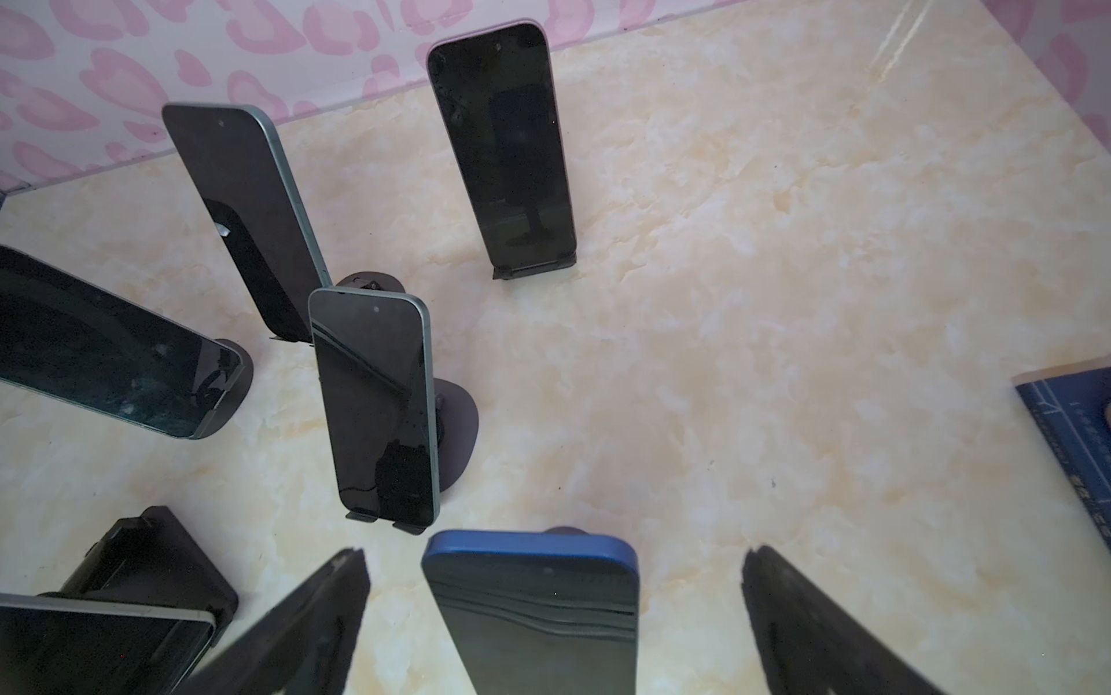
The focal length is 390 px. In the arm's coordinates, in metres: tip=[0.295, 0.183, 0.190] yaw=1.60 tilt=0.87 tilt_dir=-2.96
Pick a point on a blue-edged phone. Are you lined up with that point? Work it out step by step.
Blue-edged phone: at (538, 597)
Going straight down, the gripper lands at: (562, 561)
Offset right in the image ≈ -0.010 m
Offset up in the image ≈ -0.012 m
Image right, in the arm's axes = (cos(yaw), sin(yaw)) = (cos(1.60), sin(1.60)) = (-0.029, 1.000)
Image up, in the arm's axes = (-sin(yaw), cos(yaw)) = (-1.000, -0.029)
Move = offset right × image right + offset up × image up = -0.010 × (-0.029, 1.000) + (-0.012) × (-1.000, -0.029) = (0.012, -0.010) m
Goal = tip + move = (0.295, 0.183) + (0.012, -0.010) = (0.307, 0.173) m
Length of the move = √(0.012² + (-0.010)²) = 0.016 m
Lined up (within 0.02 m)? 0.016 < 0.02, so yes
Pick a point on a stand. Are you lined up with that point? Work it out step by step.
Stand: at (229, 403)
Going straight down, the gripper lands at: (562, 561)
Offset right in the image ≈ -0.311 m
Offset up in the image ≈ 0.101 m
Image right, in the arm's axes = (cos(yaw), sin(yaw)) = (cos(1.60), sin(1.60)) = (-0.029, 1.000)
Image up, in the arm's axes = (-sin(yaw), cos(yaw)) = (-1.000, -0.029)
Move = offset right × image right + offset up × image up = -0.311 × (-0.029, 1.000) + 0.101 × (-1.000, -0.029) = (-0.092, -0.314) m
Goal = tip + move = (0.295, 0.183) + (-0.092, -0.314) = (0.203, -0.131) m
Length of the move = √((-0.092)² + (-0.314)²) = 0.327 m
Lined up (within 0.02 m)? 0.327 ≥ 0.02, so no
